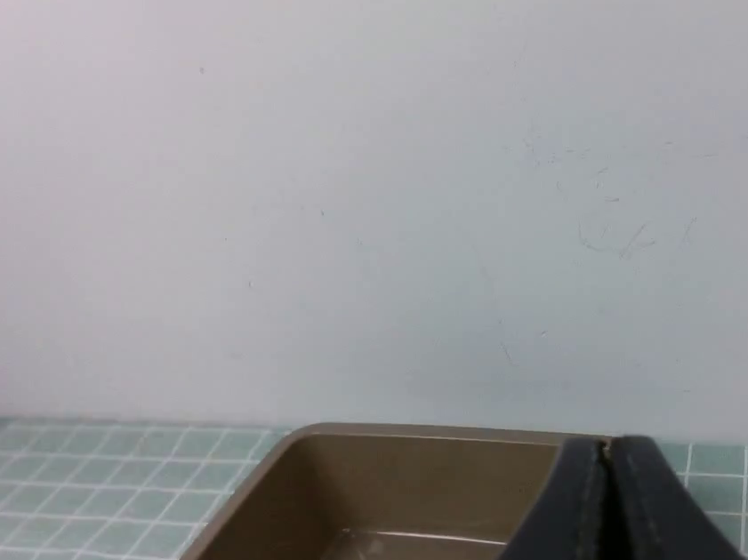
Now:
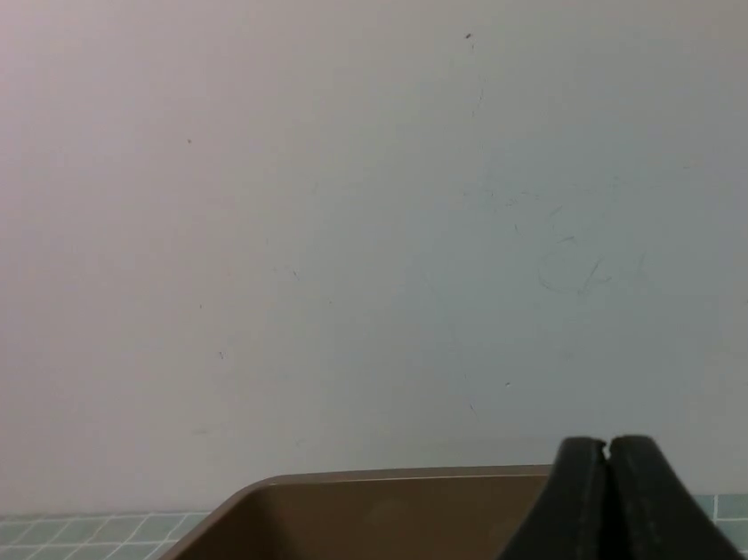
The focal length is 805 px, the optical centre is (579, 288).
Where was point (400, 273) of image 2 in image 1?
[435, 226]
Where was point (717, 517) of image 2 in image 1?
[747, 475]
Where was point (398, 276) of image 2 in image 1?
[433, 229]
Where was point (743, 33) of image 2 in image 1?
out of view
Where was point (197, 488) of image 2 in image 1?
[234, 405]
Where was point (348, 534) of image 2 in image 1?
[391, 481]
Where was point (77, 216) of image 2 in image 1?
[89, 149]
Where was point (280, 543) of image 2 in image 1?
[326, 485]
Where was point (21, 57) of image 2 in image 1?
out of view
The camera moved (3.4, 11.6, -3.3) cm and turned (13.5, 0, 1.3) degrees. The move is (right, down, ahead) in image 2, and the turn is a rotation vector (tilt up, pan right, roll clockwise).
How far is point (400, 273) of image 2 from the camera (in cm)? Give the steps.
Same point in image 1: (435, 226)
Lens distortion: small
Corrected for the turn = (435, 226) rotated by (-13.5, 0, -1.3) degrees = (434, 420)
Parallax in y = 420 - 273 = 147 px
Pixels from centre = 420 - 288 = 132 px
Depth = (focal length · move down - pixels from centre · move ahead) / parallax = (805 · 11.6 - 132 · (-3.3)) / 147 = (9338 - (-435.6)) / 147 = 9773.6 / 147 = 66.5 cm
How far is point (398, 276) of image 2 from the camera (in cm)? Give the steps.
Same point in image 1: (433, 229)
Lens distortion: small
Corrected for the turn = (433, 229) rotated by (-13.5, 0, -1.3) degrees = (432, 423)
Parallax in y = 423 - 276 = 147 px
Pixels from centre = 423 - 288 = 135 px
Depth = (focal length · move down - pixels from centre · move ahead) / parallax = (805 · 11.6 - 135 · (-3.3)) / 147 = (9338 - (-445.5)) / 147 = 9783.5 / 147 = 66.6 cm
